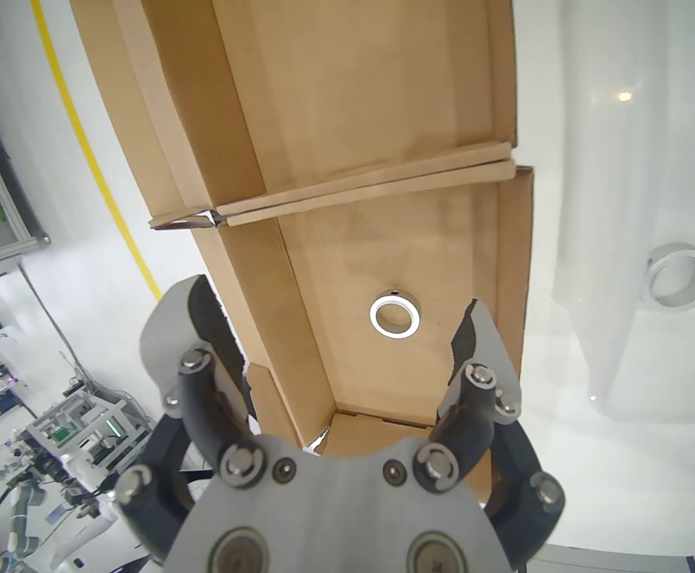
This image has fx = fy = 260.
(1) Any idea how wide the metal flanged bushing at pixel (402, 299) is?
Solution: Edge to edge, the metal flanged bushing at pixel (402, 299) spans 4.9 centimetres.
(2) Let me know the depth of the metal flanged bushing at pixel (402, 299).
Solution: From the viewpoint of this photo, the metal flanged bushing at pixel (402, 299) is 24.5 centimetres away.
